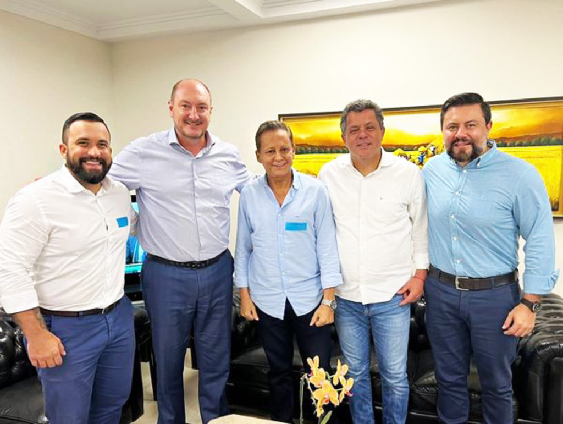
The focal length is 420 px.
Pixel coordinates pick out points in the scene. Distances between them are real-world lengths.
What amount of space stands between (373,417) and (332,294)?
27.1 inches

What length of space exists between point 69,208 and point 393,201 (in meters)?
1.37

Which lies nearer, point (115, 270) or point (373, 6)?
point (115, 270)

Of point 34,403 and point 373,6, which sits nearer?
point 34,403

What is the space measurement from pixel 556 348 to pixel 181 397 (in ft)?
6.10

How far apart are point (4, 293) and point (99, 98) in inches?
116

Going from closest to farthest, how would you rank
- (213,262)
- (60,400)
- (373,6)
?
(60,400) < (213,262) < (373,6)

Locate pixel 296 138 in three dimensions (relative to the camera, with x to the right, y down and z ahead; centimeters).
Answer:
(13, -63, 365)

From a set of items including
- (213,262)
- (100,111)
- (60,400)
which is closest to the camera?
(60,400)

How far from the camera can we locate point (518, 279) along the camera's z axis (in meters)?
1.87

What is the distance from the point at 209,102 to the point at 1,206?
2062 millimetres

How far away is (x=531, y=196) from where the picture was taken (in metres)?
1.75

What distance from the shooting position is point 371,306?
1.94m

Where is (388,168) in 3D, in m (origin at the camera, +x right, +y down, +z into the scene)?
(0.49, -0.20, 1.93)

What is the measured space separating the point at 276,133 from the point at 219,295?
85cm

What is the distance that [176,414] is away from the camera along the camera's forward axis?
2.13 meters

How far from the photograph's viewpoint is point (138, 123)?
4.18 metres

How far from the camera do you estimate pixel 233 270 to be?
7.24ft

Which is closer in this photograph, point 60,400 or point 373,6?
point 60,400

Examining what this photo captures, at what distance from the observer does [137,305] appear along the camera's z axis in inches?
117

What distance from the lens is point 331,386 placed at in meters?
1.28

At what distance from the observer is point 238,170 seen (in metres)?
2.30

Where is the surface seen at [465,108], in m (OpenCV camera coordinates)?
(0.79, -0.45, 1.82)
